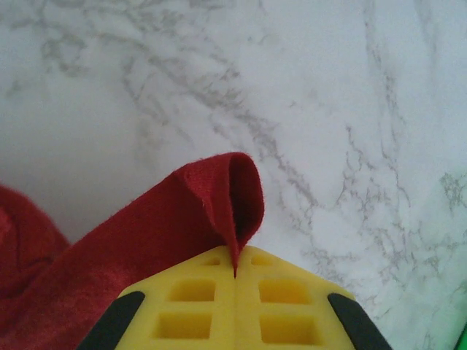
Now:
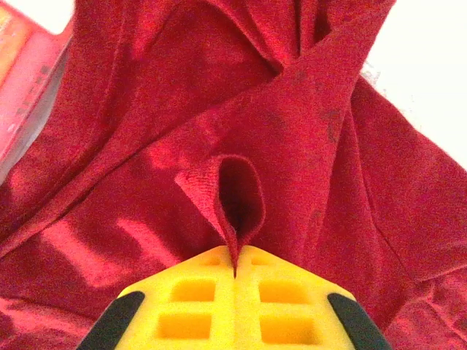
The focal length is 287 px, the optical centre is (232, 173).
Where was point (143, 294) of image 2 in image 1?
on the gripper
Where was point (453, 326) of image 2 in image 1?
out of view
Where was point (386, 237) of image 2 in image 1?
out of view
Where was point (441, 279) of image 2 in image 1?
out of view
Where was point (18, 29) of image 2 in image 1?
out of view
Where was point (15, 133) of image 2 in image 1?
out of view
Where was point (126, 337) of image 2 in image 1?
on the gripper
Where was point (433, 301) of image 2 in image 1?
out of view
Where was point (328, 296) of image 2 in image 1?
on the gripper
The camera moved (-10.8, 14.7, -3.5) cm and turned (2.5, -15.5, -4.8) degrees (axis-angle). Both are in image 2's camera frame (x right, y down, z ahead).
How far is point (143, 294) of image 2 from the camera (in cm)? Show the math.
In image 1: it moves with the camera, so can't triangulate
Estimated depth ~ 6.3 cm
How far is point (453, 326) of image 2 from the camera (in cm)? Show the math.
In image 1: out of view, so can't triangulate
Estimated depth ~ 23.2 cm
